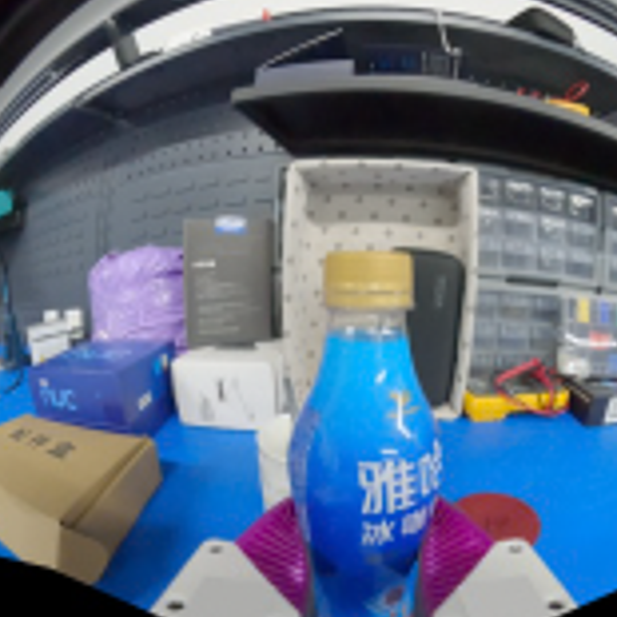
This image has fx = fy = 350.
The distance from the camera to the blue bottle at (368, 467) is 8.7 cm.
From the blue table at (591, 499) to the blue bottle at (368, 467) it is 32.7 cm.
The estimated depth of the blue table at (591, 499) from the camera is 21.9 cm.
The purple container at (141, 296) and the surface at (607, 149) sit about 79.0 cm from each other.
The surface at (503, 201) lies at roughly 47.6 cm from the camera.
